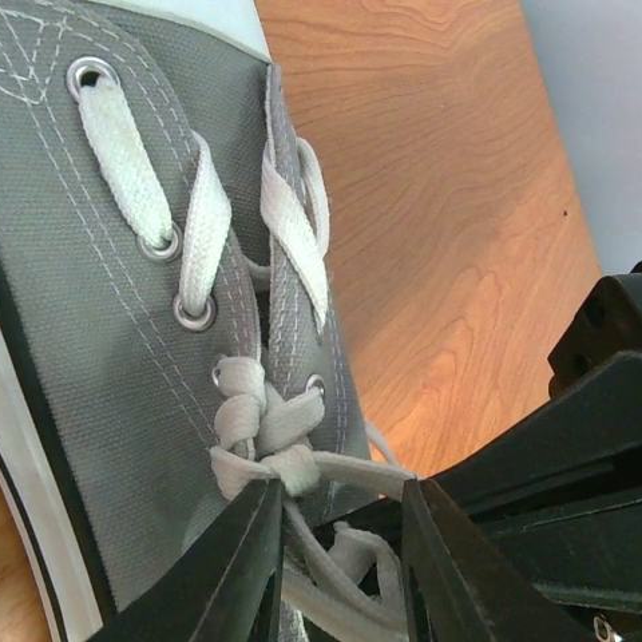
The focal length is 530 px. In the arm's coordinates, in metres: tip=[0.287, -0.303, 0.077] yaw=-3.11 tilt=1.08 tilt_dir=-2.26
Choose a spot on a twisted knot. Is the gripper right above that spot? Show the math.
Twisted knot: at (262, 428)
Going straight down, the gripper lands at: (219, 506)
Error right in the picture ≈ -0.006 m (measured parallel to the ground, though from here the point appears right of the landing spot)
Error up in the picture ≈ 0.016 m
Picture right, in the arm's axes = (cos(yaw), sin(yaw)) = (cos(-3.11), sin(-3.11)) = (-1.000, -0.032)
Picture up, in the arm's axes = (-sin(yaw), cos(yaw)) = (0.032, -1.000)
Move = error right × picture right + error up × picture up = -0.006 × (-1.000, -0.032) + 0.016 × (0.032, -1.000) = (0.007, -0.016) m
Target = tip + move = (0.287, -0.303) + (0.007, -0.016) = (0.294, -0.319) m
Length of the move = √(0.007² + (-0.016)²) = 0.017 m
Lined up (within 0.02 m)? 0.017 < 0.02, so yes
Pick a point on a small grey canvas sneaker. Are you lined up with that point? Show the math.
Small grey canvas sneaker: at (123, 230)
Going straight down, the gripper lands at: (219, 506)
Error right in the picture ≈ -0.031 m
Error up in the picture ≈ 0.055 m
Picture right, in the arm's axes = (cos(yaw), sin(yaw)) = (cos(-3.11), sin(-3.11)) = (-1.000, -0.032)
Picture up, in the arm's axes = (-sin(yaw), cos(yaw)) = (0.032, -1.000)
Move = error right × picture right + error up × picture up = -0.031 × (-1.000, -0.032) + 0.055 × (0.032, -1.000) = (0.033, -0.054) m
Target = tip + move = (0.287, -0.303) + (0.033, -0.054) = (0.320, -0.357) m
Length of the move = √(0.033² + (-0.054)²) = 0.063 m
Lined up (within 0.02 m)? 0.063 ≥ 0.02, so no
